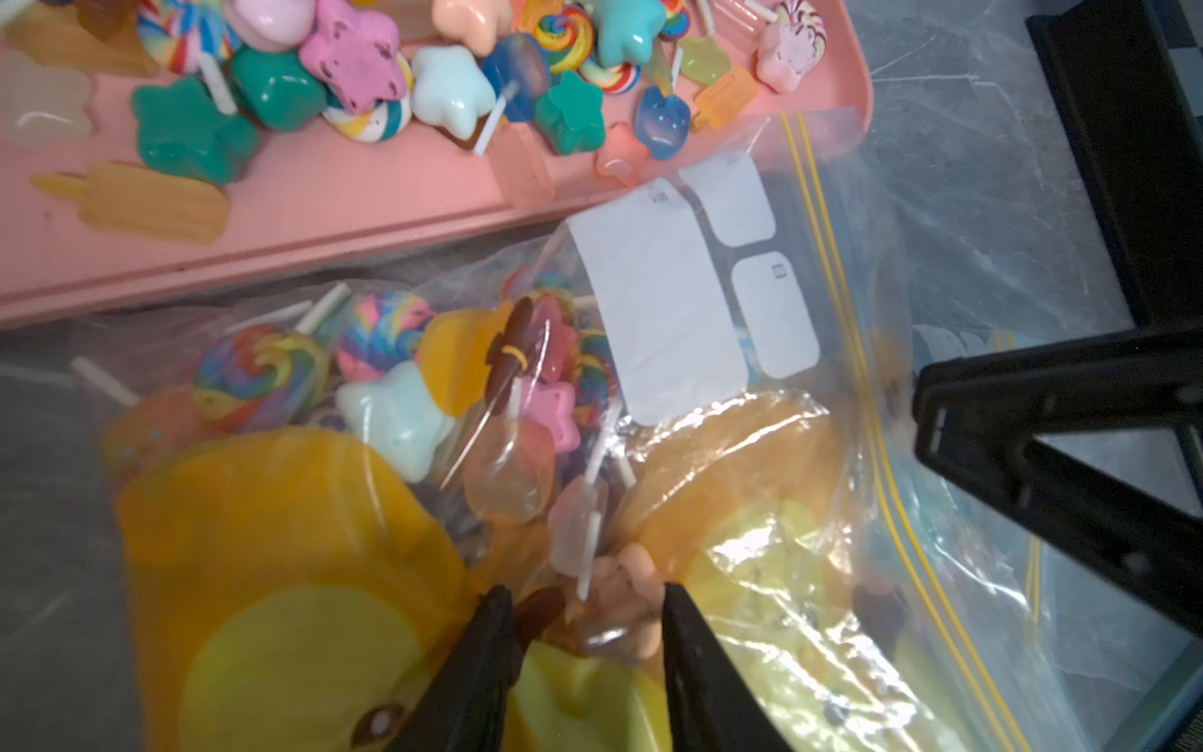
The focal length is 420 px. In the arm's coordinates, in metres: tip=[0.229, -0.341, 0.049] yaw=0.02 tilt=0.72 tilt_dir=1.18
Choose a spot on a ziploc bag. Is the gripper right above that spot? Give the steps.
Ziploc bag: pixel (649, 369)
Where the gripper would land: (589, 607)
Error right in the picture ≈ 0.009 m
Error up in the picture ≈ 0.049 m
Picture right, in the arm's axes = (cos(yaw), sin(yaw)) = (cos(0.02), sin(0.02)) = (1.000, 0.020)
Picture up, in the arm's axes = (-sin(yaw), cos(yaw)) = (-0.020, 1.000)
Move = error right × picture right + error up × picture up = 0.009 × (1.000, 0.020) + 0.049 × (-0.020, 1.000) = (0.008, 0.049) m
Target = tip + move = (0.229, -0.341) + (0.008, 0.049) = (0.237, -0.292) m
Length of the move = √(0.008² + 0.049²) = 0.050 m
Lined up (within 0.02 m)? 0.050 ≥ 0.02, so no
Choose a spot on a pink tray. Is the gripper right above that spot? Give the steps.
Pink tray: pixel (332, 199)
Where the gripper would land: (589, 607)
Error right in the picture ≈ -0.065 m
Error up in the picture ≈ 0.096 m
Picture right, in the arm's axes = (cos(yaw), sin(yaw)) = (cos(0.02), sin(0.02)) = (1.000, 0.020)
Picture up, in the arm's axes = (-sin(yaw), cos(yaw)) = (-0.020, 1.000)
Move = error right × picture right + error up × picture up = -0.065 × (1.000, 0.020) + 0.096 × (-0.020, 1.000) = (-0.067, 0.095) m
Target = tip + move = (0.229, -0.341) + (-0.067, 0.095) = (0.162, -0.246) m
Length of the move = √((-0.067)² + 0.095²) = 0.116 m
Lined up (within 0.02 m)? 0.116 ≥ 0.02, so no
